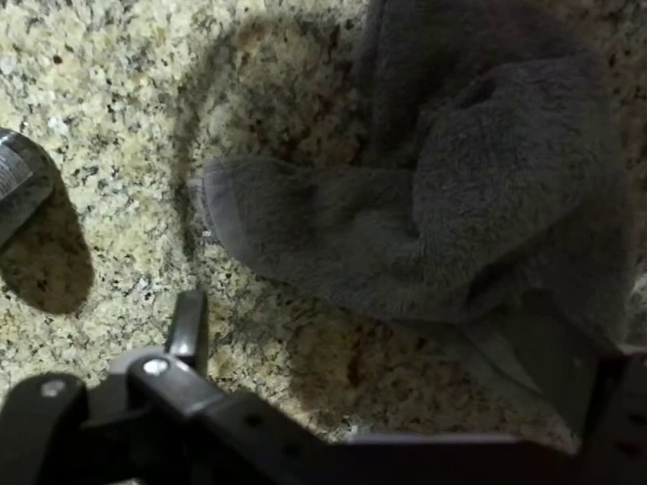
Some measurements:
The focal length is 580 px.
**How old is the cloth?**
The photo can't show that.

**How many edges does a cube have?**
A cube has 12 edges.

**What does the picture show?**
A crumpled dark gray towel lies on a speckled stone surface, with part of a dark cylindrical object at the left and black gripper parts along the bottom.

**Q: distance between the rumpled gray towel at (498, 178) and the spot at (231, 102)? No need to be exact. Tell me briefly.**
About 16 centimetres apart.

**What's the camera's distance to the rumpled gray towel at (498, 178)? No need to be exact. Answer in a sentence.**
The depth is 28 centimetres.

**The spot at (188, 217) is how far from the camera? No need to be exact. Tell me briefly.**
Maybe 38 centimetres.

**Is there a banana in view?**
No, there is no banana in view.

